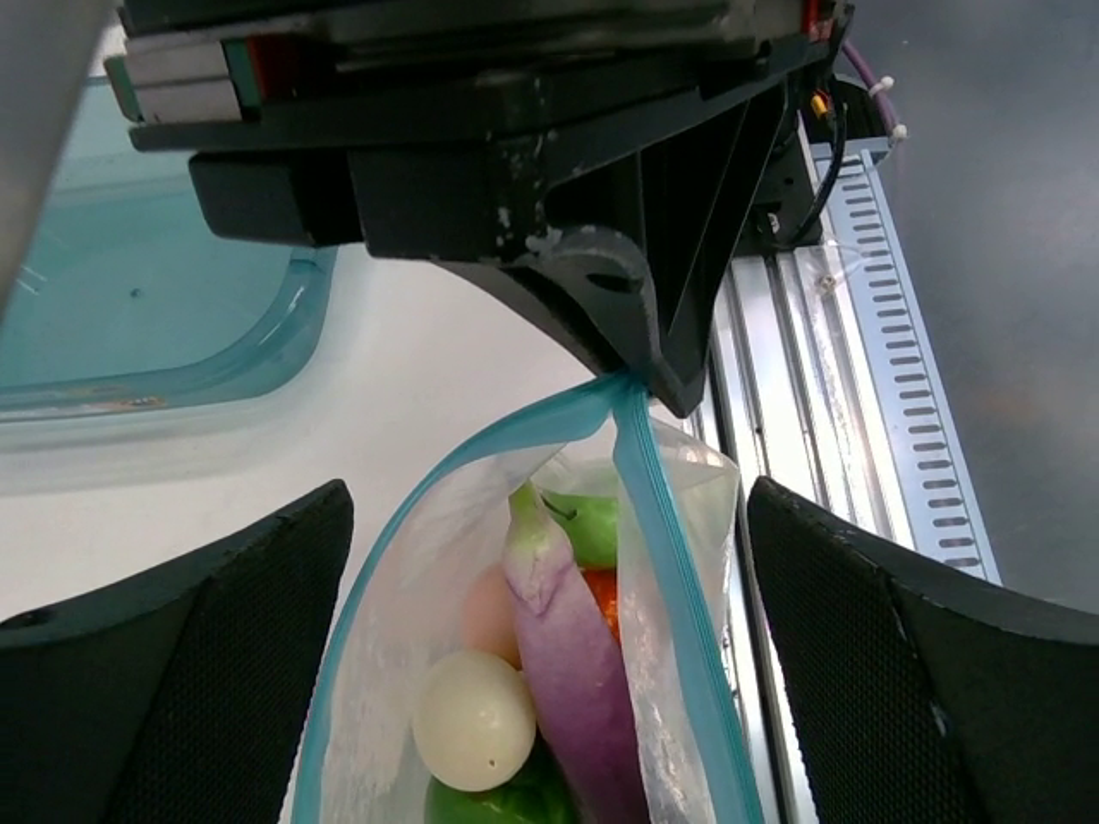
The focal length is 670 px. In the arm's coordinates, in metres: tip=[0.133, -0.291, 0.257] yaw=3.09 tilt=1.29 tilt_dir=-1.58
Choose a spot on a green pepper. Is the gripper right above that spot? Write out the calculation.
Green pepper: pixel (536, 797)
Spot straight below the gripper: (547, 496)
Offset right in the image ≈ -0.026 m
Offset up in the image ≈ -0.076 m
Image right, in the arm's axes = (cos(yaw), sin(yaw)) = (cos(3.09), sin(3.09)) = (-0.999, 0.052)
Image up, in the arm's axes = (-sin(yaw), cos(yaw)) = (-0.052, -0.999)
Move = offset right · image right + offset up · image up = -0.026 · (-0.999, 0.052) + (-0.076) · (-0.052, -0.999) = (0.030, 0.075) m
Target = tip + move = (0.133, -0.291) + (0.030, 0.075) = (0.163, -0.216) m
Distance to move = √(0.030² + 0.075²) = 0.081 m
Lined up (within 0.02 m)? 0.081 ≥ 0.02, so no
